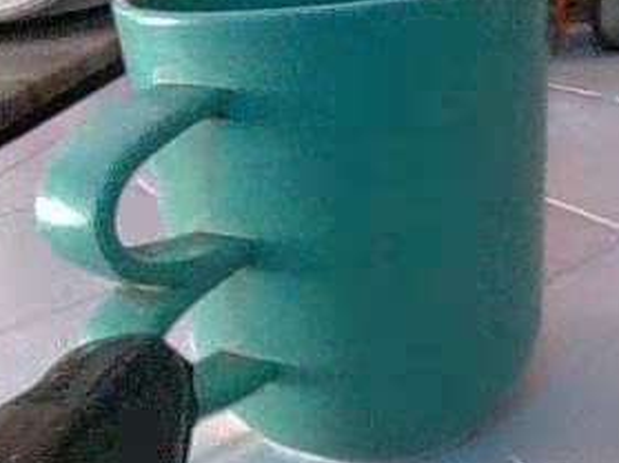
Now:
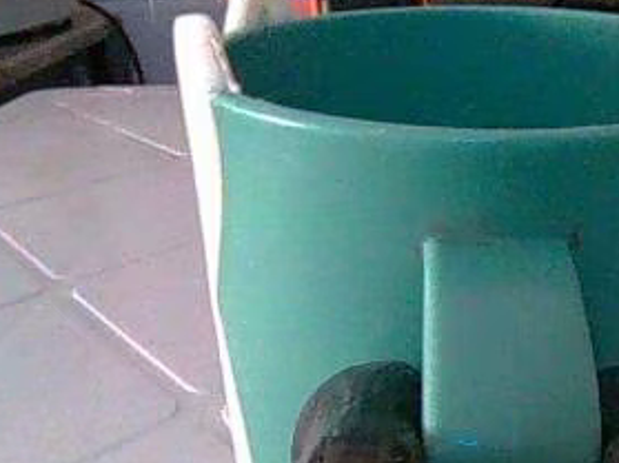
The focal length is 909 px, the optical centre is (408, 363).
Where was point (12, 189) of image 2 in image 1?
hidden
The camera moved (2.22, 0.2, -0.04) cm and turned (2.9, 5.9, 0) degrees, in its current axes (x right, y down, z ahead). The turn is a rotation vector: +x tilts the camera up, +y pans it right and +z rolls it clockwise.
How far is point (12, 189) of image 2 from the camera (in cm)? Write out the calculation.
In image 1: hidden, so can't triangulate
Depth ≈ 41.8 cm
